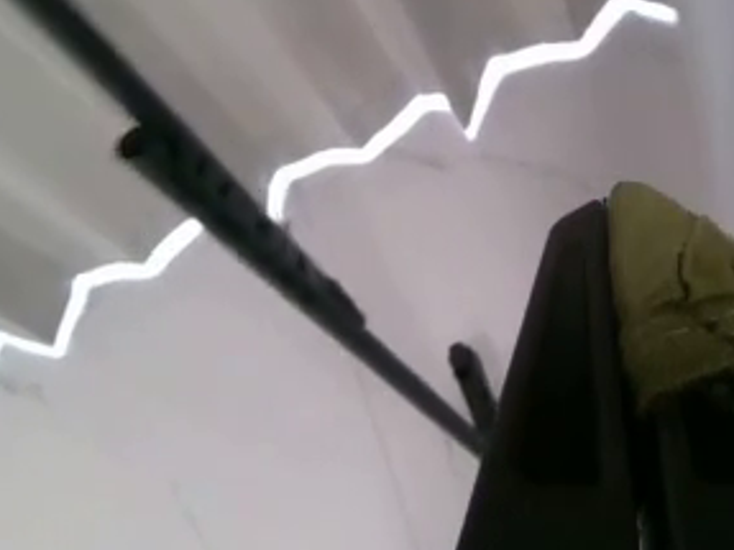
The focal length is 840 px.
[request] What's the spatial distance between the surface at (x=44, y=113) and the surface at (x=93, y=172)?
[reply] I get 0.13 m.
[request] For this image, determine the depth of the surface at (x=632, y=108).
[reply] The camera is 1.24 m from the surface at (x=632, y=108).
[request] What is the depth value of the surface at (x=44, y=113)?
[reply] 1.20 m from the camera.
